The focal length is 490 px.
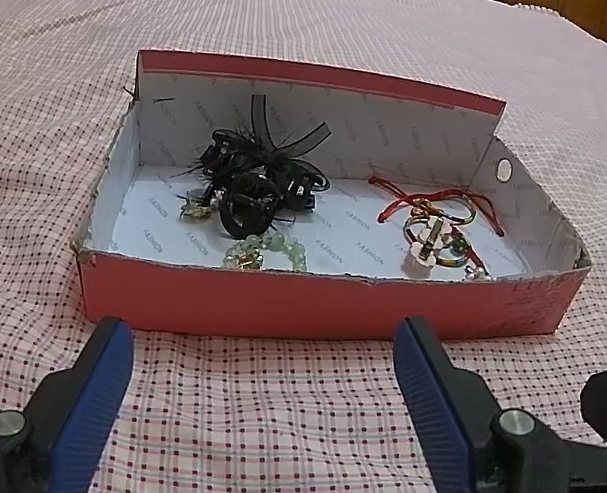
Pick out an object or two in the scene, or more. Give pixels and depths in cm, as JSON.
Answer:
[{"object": "jewelry box", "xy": [320, 290], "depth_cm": 21.0}]

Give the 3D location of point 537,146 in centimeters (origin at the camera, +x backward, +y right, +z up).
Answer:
(-45.2, 24.4, 9.8)

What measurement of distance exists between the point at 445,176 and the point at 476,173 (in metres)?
0.027

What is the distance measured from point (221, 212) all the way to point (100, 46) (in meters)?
0.347

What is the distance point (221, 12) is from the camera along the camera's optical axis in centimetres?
66.4

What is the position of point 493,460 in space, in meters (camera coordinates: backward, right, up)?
(-0.073, 0.033, -0.037)

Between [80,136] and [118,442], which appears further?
[80,136]

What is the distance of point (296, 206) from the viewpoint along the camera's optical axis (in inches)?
12.54

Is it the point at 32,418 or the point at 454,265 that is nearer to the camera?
the point at 32,418

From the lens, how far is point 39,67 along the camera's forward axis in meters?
0.430

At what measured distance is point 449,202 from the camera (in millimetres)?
370

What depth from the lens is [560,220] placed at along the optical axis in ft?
0.947

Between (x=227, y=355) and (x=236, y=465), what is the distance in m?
0.062

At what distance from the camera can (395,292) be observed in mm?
217

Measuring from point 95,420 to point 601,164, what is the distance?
1.777 feet

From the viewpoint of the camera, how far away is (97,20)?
0.567 metres

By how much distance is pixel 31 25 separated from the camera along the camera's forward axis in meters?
0.529
